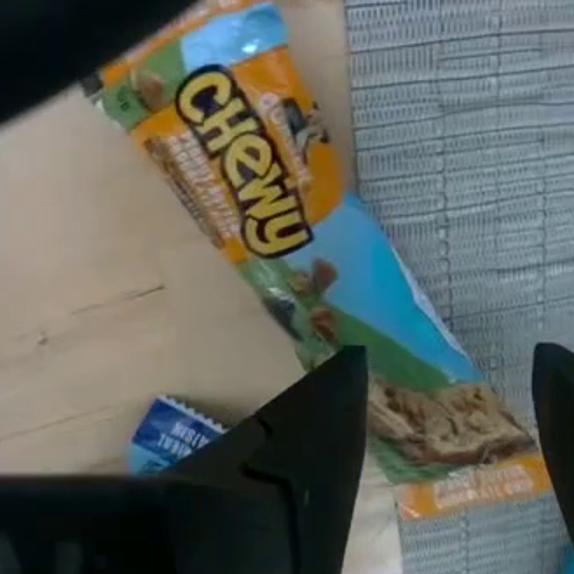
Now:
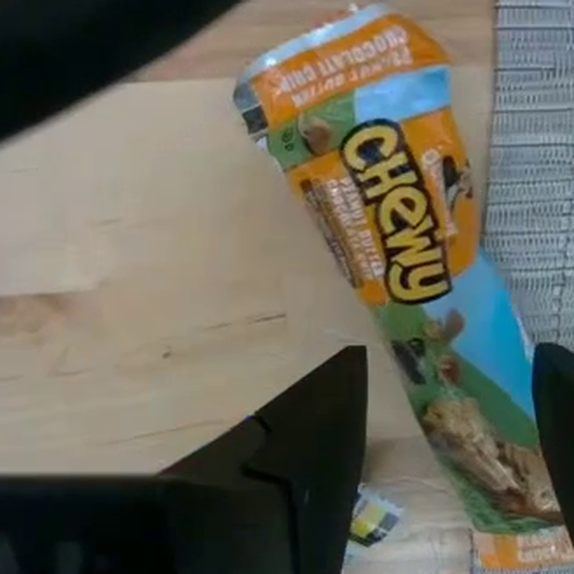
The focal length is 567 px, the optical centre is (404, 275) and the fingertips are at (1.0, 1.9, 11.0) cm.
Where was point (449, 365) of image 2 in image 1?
[323, 317]
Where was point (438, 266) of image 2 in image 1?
[294, 215]
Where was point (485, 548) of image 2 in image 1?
[405, 499]
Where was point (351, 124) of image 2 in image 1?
[182, 75]
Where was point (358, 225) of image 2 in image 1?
[206, 182]
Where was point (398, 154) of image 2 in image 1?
[234, 101]
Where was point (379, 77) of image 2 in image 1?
[205, 22]
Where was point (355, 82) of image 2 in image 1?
[181, 30]
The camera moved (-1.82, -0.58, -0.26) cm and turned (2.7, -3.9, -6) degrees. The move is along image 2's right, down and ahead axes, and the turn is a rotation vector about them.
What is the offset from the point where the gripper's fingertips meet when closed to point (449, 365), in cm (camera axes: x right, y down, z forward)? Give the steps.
Match in image 1: (323, 317)
Lens distortion: small
Without the rotation = (323, 317) rotated by (-2.7, 3.9, 6) degrees = (356, 337)
Parallax in x = 356 - 449 = -93 px
Pixels from centre = 356 - 404 = -48 px
Depth = (focal length * move right - pixels from centre * move ahead) / parallax = (567 * (-1.82) - (-48) * (-0.26)) / (-93) = (-1031.94 - 12.48) / (-93) = -1044.42 / (-93) = 11.2 cm
Right of the camera = (x - centre x) * depth / focal length = (449 - 404) * 11.2 / 567 = 0.9 cm
Down from the camera = (y - centre y) * depth / focal length = (365 - 275) * 11.2 / 567 = 1.8 cm
Offset = (right, down, depth) - fingertips = (0.9, 1.8, 11.2) - (1.0, 1.9, 11.0) = (-0.1, -0.1, 0.2) cm
Would the fingertips close on that exact spot? yes
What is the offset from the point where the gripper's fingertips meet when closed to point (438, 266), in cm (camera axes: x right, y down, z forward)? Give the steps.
Match in image 1: (294, 215)
Lens distortion: small
Without the rotation = (294, 215) rotated by (-2.7, 3.9, 6) degrees = (339, 233)
Parallax in x = 339 - 438 = -99 px
Pixels from centre = 339 - 404 = -65 px
Depth = (focal length * move right - pixels from centre * move ahead) / parallax = (567 * (-1.82) - (-65) * (-0.26)) / (-99) = (-1031.94 - 16.9) / (-99) = -1048.84 / (-99) = 10.6 cm
Right of the camera = (x - centre x) * depth / focal length = (438 - 404) * 10.6 / 567 = 0.6 cm
Down from the camera = (y - centre y) * depth / focal length = (266 - 275) * 10.6 / 567 = -0.2 cm
Offset = (right, down, depth) - fingertips = (0.6, -0.2, 10.6) - (1.0, 1.9, 11.0) = (-0.4, -2.1, -0.4) cm
Would the fingertips close on that exact spot? no
